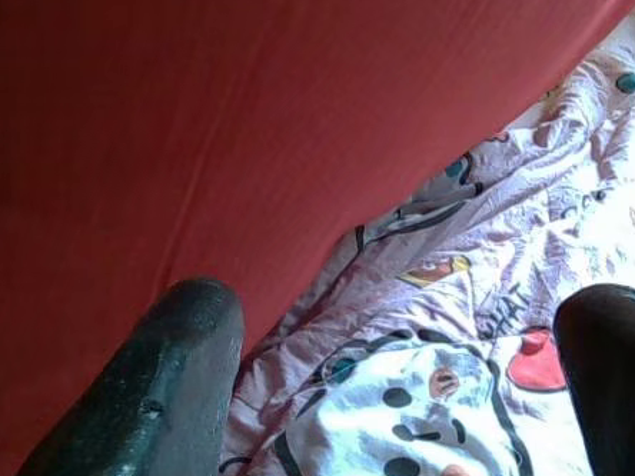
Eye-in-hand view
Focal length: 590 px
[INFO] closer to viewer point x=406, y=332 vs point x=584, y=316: Point x=584, y=316.
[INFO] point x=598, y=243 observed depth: 0.51 m.
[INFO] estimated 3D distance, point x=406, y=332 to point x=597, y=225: 0.22 m.
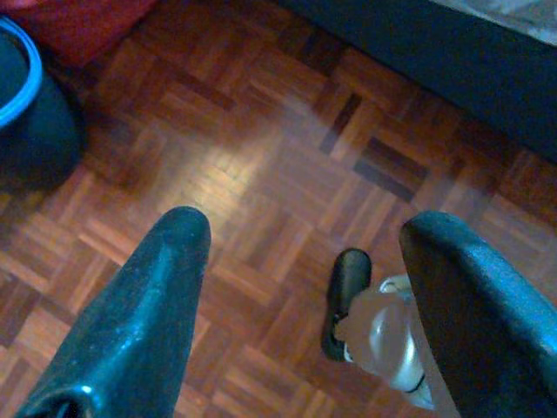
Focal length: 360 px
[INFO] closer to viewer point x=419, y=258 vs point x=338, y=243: Point x=419, y=258.
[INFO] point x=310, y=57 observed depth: 0.67 m.
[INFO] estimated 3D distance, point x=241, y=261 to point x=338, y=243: 0.18 m.
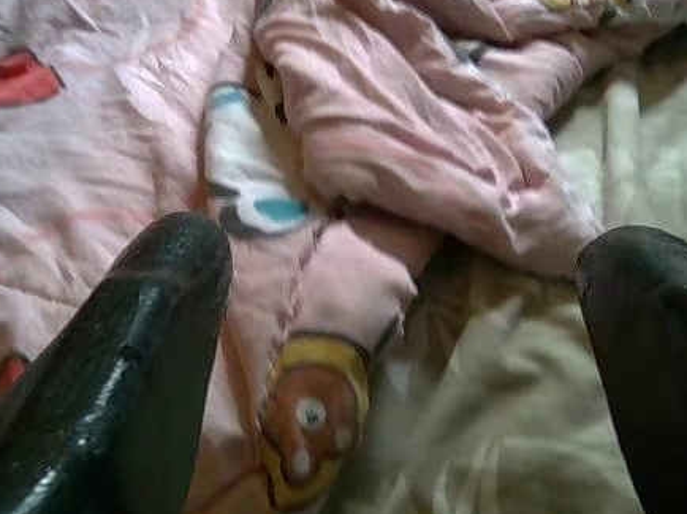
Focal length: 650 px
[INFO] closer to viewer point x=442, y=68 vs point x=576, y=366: Point x=576, y=366.
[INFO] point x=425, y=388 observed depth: 0.33 m.
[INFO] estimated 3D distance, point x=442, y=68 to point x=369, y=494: 0.26 m.
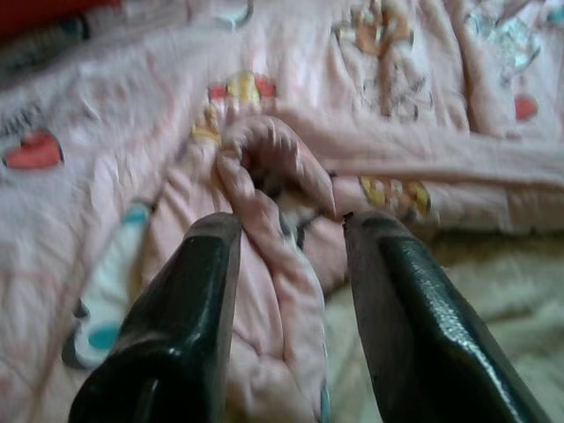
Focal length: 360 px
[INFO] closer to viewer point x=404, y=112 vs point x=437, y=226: Point x=437, y=226.
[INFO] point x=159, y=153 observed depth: 0.45 m.
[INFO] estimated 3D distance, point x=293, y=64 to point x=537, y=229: 0.42 m.
